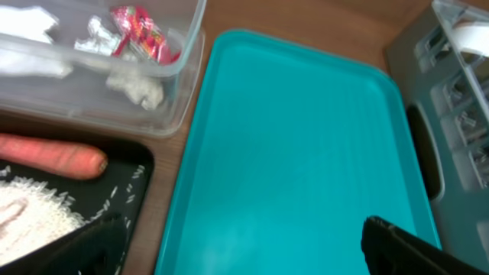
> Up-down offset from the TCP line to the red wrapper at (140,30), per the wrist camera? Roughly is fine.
Moving 2 in up aligns it.
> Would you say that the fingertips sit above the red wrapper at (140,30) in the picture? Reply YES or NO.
NO.
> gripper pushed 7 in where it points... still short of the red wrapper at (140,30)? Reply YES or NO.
YES.
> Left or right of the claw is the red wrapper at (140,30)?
For the red wrapper at (140,30), it's left.
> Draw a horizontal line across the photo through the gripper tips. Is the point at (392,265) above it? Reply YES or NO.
NO.
